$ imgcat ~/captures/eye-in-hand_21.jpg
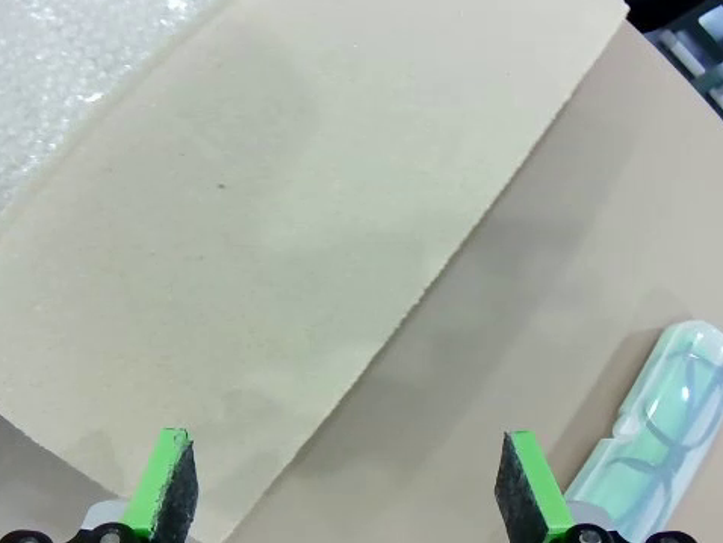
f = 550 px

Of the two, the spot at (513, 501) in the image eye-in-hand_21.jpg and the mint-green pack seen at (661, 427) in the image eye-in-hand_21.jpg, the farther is the mint-green pack seen at (661, 427) in the image eye-in-hand_21.jpg.
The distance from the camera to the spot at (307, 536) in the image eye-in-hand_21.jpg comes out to 23.5 centimeters.
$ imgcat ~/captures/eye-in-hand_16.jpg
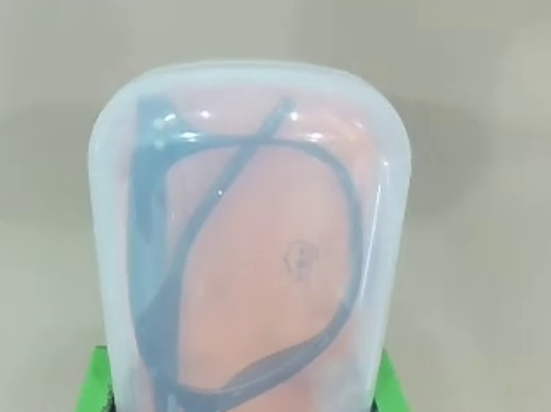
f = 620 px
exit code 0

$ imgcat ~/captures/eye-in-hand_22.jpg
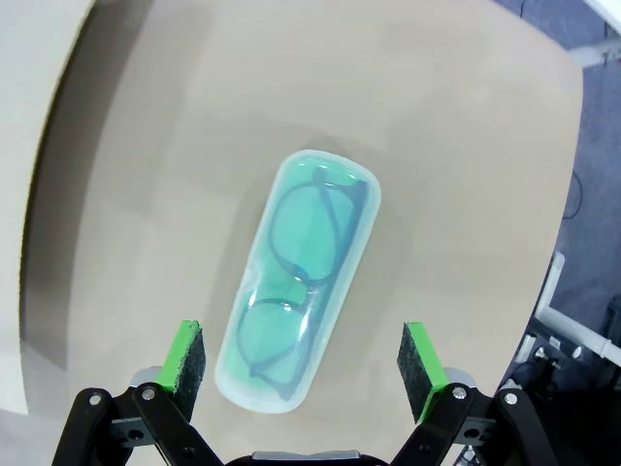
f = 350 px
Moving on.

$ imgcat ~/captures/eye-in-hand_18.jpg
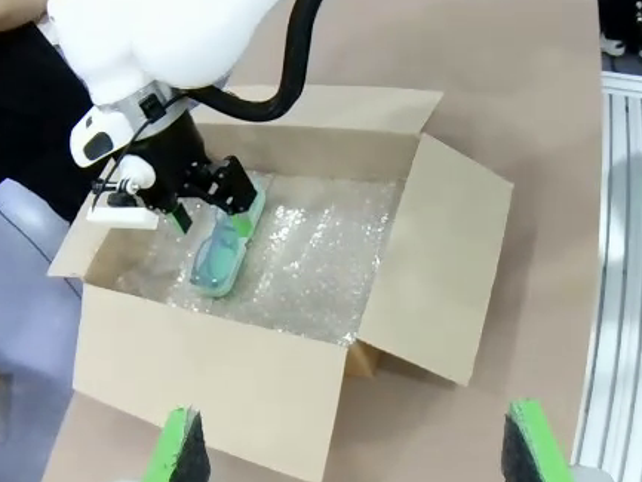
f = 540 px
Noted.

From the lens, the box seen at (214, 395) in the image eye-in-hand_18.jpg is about 50.8 centimeters away.
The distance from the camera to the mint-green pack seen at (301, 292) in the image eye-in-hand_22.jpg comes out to 21.3 centimeters.
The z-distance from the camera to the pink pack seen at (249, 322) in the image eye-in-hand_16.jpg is 11.5 centimeters.
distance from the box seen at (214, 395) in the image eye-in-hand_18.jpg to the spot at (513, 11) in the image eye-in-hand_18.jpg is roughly 73.5 centimeters
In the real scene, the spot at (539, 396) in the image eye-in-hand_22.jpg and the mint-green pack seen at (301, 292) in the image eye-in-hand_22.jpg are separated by 151.1 centimeters, point to point.
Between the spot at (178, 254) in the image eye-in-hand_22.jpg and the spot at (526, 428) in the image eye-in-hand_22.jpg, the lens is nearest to the spot at (526, 428) in the image eye-in-hand_22.jpg.
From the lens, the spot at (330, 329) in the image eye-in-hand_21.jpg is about 19.2 centimeters away.
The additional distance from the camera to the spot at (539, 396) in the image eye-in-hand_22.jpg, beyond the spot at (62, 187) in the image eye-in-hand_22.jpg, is 97.3 centimeters.
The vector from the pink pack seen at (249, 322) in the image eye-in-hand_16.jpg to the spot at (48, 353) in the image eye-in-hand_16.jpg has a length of 20.6 centimeters.
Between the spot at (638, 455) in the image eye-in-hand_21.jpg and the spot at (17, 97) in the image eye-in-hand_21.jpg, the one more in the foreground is the spot at (17, 97) in the image eye-in-hand_21.jpg.
